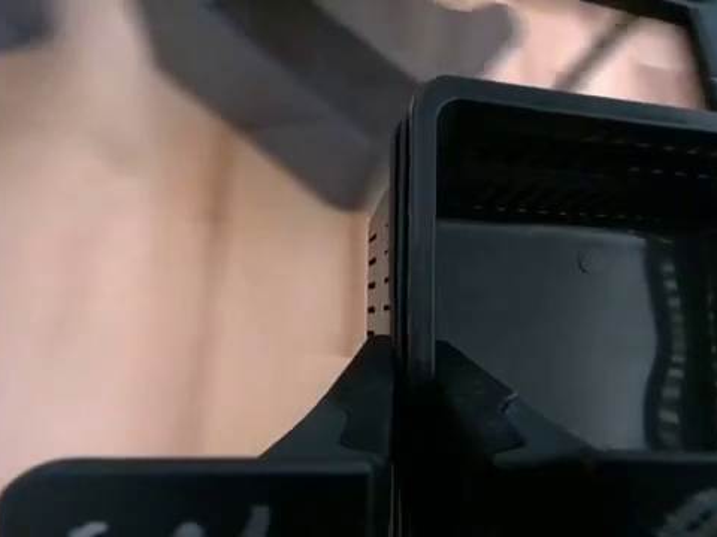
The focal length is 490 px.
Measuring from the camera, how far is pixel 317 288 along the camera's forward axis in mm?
278

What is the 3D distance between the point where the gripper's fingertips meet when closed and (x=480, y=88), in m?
0.06

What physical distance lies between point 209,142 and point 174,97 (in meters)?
0.04

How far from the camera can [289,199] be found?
0.29 m

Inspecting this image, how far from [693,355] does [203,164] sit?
0.26 metres

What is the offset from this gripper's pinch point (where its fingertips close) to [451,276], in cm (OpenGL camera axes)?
(2.0, 1.6, -5.2)

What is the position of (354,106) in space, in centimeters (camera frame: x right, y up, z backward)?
(-0.3, 11.0, -32.9)

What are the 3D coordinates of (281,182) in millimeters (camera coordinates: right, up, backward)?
(-47, 53, -297)

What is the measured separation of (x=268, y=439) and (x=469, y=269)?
0.14 meters

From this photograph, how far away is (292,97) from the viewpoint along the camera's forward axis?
1.042 ft

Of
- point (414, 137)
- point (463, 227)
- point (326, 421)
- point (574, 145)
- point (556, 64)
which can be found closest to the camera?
point (326, 421)

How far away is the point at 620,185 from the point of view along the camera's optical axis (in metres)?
0.15

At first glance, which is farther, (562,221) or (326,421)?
(562,221)

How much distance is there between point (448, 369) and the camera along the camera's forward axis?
88mm

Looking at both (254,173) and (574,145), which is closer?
(574,145)

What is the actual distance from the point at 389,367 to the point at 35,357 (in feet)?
0.71

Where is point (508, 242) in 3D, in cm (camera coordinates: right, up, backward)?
(5.2, 0.9, -16.8)

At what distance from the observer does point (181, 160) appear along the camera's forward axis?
28.6 centimetres

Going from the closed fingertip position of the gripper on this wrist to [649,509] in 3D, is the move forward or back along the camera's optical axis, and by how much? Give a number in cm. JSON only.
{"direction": "back", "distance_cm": 7.4}

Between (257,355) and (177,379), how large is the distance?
4.1 centimetres

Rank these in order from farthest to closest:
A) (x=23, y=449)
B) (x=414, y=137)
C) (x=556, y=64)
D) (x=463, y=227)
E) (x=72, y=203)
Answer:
(x=556, y=64), (x=72, y=203), (x=23, y=449), (x=463, y=227), (x=414, y=137)

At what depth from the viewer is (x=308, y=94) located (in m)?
0.32

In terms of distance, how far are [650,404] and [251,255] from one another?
0.669 ft

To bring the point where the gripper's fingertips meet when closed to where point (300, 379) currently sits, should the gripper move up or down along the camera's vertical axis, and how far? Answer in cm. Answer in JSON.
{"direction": "down", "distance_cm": 4.0}

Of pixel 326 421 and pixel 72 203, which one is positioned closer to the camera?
pixel 326 421

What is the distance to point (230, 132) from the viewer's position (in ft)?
0.99

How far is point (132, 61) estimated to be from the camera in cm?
30.1
